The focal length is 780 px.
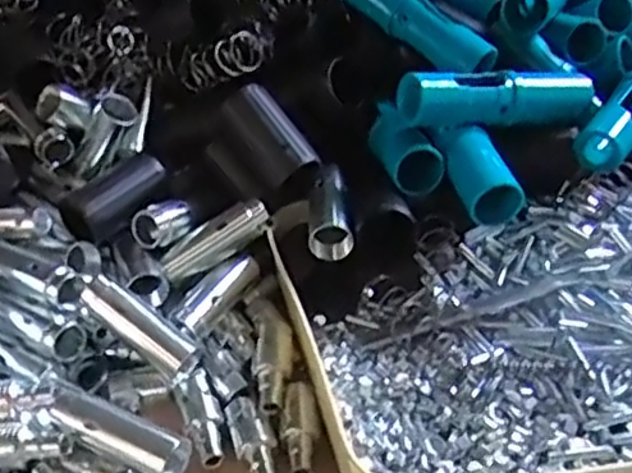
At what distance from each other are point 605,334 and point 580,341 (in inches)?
0.55

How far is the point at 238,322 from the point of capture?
0.461m

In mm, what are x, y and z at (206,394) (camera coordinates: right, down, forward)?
(-57, 83, 408)

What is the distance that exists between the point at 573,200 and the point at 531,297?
0.075 m

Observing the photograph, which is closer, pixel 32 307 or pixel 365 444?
pixel 365 444

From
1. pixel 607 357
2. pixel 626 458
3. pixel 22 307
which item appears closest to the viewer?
pixel 626 458

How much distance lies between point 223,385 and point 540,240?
0.201m

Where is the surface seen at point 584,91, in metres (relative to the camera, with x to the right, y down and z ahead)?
(0.161, -0.087, 0.477)

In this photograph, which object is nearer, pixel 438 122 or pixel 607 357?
pixel 607 357

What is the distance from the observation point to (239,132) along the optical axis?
1.528ft

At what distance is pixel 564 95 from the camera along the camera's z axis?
476mm

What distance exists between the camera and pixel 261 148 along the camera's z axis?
0.460 meters

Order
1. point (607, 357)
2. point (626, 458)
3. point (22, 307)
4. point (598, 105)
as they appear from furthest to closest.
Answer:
point (598, 105)
point (22, 307)
point (607, 357)
point (626, 458)

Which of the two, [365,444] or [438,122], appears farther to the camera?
[438,122]

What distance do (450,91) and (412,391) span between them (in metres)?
0.165

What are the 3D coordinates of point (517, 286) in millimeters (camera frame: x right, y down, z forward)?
(113, 28, 440)

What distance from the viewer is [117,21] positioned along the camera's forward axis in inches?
20.96

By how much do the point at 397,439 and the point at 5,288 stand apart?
9.46 inches

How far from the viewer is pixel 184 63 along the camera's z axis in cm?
51.9

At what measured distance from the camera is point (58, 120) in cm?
51.1

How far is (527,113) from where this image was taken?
0.466 metres

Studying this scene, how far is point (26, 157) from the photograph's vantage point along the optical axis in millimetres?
516
